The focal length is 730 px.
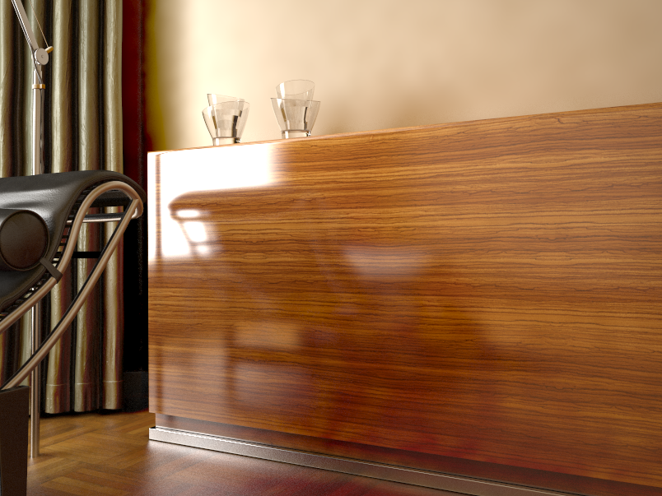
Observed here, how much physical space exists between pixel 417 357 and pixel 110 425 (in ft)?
3.91

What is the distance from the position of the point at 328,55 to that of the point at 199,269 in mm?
860

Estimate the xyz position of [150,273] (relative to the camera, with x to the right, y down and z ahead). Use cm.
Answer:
(-57, 8, 229)

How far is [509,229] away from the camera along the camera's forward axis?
1724 millimetres

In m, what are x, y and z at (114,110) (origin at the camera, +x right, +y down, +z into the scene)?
(-0.80, -0.51, 2.64)

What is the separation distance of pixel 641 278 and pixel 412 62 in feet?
3.44

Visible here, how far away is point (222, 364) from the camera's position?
2.16m

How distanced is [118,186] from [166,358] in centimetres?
72

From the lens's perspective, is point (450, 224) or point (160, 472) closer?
point (450, 224)

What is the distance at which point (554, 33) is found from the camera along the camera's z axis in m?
2.07

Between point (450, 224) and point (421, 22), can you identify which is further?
point (421, 22)

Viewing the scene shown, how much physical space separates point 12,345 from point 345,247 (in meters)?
1.41

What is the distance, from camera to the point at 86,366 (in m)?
2.61

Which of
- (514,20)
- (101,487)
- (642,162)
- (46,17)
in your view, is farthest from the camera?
(46,17)

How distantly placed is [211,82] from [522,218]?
4.78 feet

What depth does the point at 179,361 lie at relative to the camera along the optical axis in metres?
2.25

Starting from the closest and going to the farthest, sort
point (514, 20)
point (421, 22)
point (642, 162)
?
1. point (642, 162)
2. point (514, 20)
3. point (421, 22)

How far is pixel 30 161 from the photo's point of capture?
102 inches

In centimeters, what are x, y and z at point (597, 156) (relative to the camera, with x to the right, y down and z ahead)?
(59, -20, 162)

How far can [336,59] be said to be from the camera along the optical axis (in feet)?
7.99

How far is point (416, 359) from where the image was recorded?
6.10 feet

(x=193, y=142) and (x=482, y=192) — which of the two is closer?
(x=482, y=192)

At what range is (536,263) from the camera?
1.70 m
